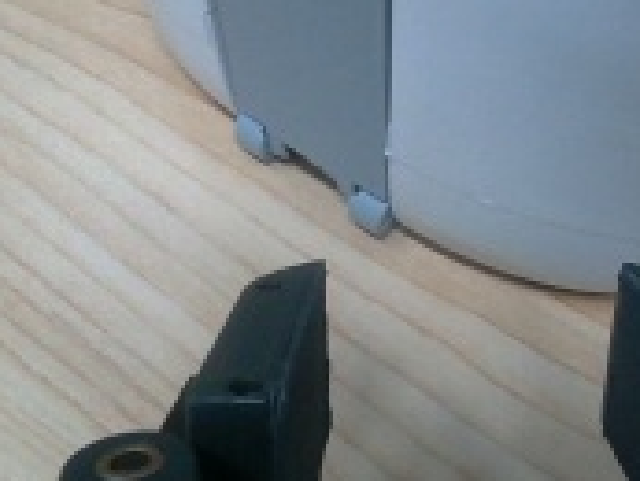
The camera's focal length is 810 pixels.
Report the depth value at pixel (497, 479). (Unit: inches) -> approx. 4.9in
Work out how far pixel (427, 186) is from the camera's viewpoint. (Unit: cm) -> approx. 13.2cm
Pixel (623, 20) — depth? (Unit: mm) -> approx. 95mm
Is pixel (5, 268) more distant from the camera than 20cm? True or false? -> false
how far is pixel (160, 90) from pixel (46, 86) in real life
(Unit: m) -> approx. 0.025m
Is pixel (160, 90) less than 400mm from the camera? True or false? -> true
